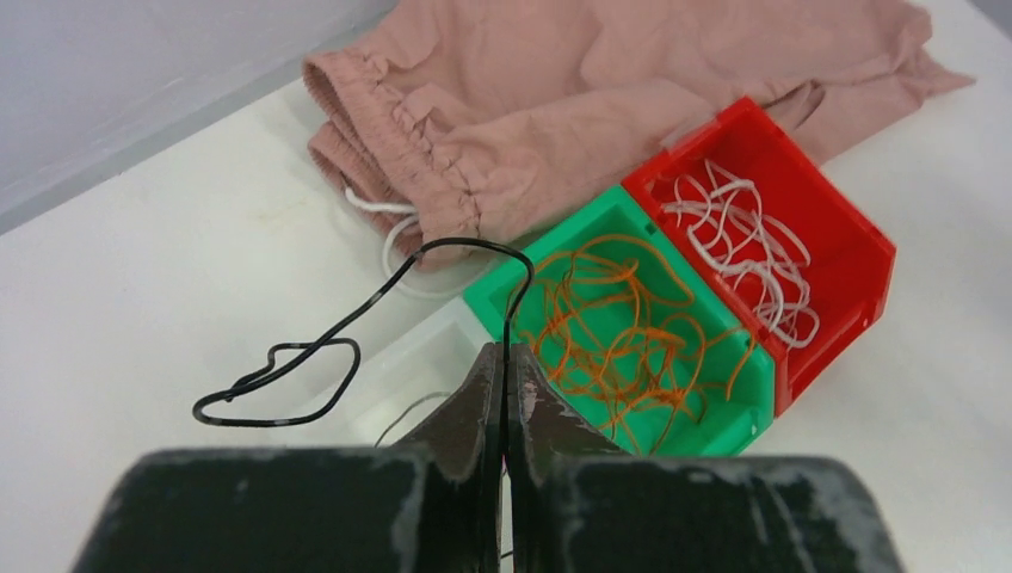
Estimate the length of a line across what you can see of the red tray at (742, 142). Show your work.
Physical span ≈ 17.9 cm
Opposite edges: (699, 127), (846, 347)
Span in the image = √((846 - 699)² + (347 - 127)²) = 265 px
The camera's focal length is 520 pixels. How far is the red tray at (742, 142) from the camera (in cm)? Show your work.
Distance from the camera = focal length · physical span / span in the image = 520 · 17.9 / 265 = 35.1 cm
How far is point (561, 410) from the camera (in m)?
0.10
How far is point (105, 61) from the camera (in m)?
0.33
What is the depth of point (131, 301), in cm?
34.1
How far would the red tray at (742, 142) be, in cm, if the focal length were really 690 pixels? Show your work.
Distance from the camera = focal length · physical span / span in the image = 690 · 17.9 / 265 = 46.6 cm
